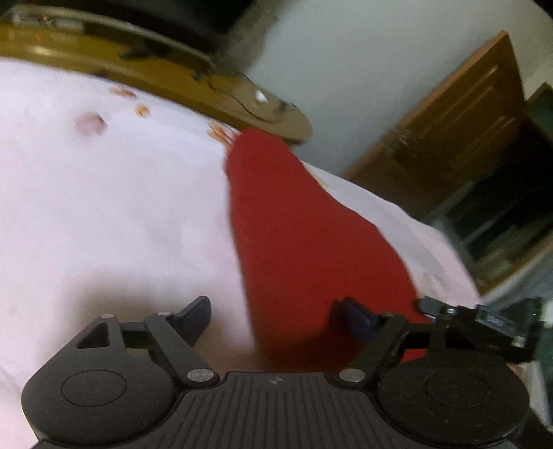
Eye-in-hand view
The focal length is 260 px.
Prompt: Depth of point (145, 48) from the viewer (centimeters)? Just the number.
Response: 49.4

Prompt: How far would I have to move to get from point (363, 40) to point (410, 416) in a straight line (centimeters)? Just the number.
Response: 121.2

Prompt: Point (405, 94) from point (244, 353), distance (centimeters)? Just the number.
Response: 140.5

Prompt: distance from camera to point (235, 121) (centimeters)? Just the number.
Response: 61.0

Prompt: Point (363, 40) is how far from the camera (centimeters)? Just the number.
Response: 80.1

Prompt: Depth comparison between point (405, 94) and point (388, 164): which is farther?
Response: point (388, 164)

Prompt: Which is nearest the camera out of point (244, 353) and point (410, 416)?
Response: point (410, 416)

